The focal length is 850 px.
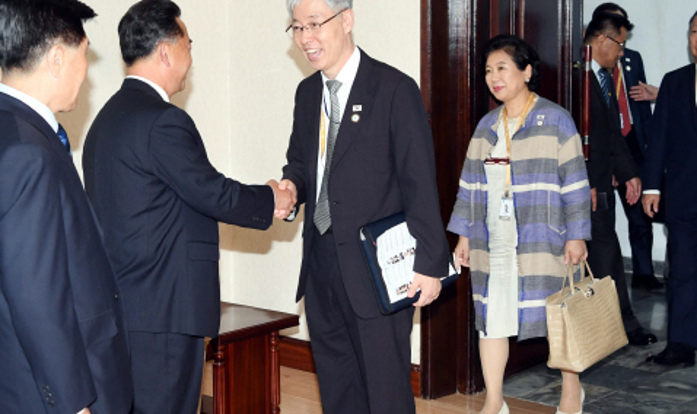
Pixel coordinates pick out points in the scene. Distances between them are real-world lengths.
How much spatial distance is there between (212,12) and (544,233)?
2367 mm

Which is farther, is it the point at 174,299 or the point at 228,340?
the point at 228,340

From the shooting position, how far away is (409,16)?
408cm

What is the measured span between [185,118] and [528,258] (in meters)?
1.62

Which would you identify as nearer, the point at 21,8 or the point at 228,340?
the point at 21,8

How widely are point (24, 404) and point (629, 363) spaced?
370 cm

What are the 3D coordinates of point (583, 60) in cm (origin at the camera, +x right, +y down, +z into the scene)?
(122, -76, 437)

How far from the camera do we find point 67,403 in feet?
5.65

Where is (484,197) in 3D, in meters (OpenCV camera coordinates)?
(0.58, -0.04, 3.64)

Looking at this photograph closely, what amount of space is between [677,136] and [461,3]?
1.52 m

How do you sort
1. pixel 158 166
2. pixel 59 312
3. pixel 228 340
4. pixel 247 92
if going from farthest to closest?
pixel 247 92 > pixel 228 340 > pixel 158 166 > pixel 59 312

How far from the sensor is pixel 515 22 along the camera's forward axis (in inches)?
164

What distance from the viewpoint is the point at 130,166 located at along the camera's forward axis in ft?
8.28

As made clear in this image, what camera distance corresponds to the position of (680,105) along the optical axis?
182 inches

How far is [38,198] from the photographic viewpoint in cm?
171

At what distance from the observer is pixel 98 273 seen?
1879mm

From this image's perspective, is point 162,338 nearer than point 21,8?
No

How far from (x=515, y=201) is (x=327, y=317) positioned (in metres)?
1.13

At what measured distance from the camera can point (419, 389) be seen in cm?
413

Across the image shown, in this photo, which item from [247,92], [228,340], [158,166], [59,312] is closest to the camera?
[59,312]

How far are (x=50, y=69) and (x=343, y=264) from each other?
1.17m

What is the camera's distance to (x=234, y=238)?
4983 millimetres

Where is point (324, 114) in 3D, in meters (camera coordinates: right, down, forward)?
(-0.08, -0.31, 2.87)
